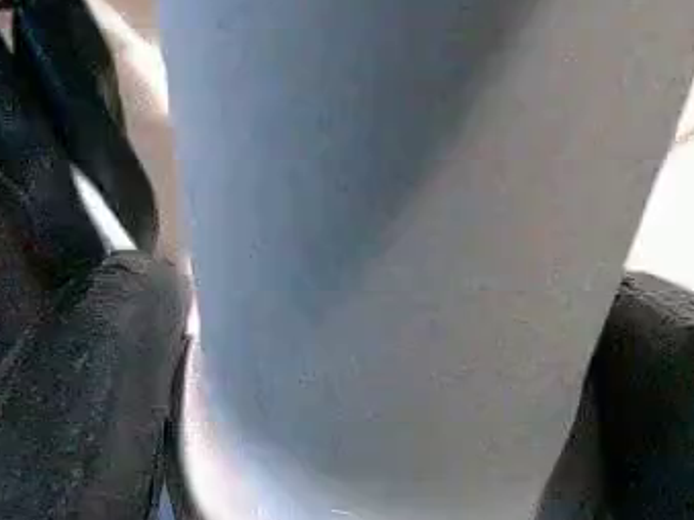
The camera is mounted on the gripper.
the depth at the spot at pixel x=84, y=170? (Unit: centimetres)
about 16.8 centimetres

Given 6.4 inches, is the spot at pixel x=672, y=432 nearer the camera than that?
yes

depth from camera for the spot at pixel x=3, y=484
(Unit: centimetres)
about 5.9 centimetres

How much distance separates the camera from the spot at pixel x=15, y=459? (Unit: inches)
about 2.4 inches

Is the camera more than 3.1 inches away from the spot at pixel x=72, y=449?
no

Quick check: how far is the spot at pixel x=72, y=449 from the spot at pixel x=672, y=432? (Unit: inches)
about 2.1 inches

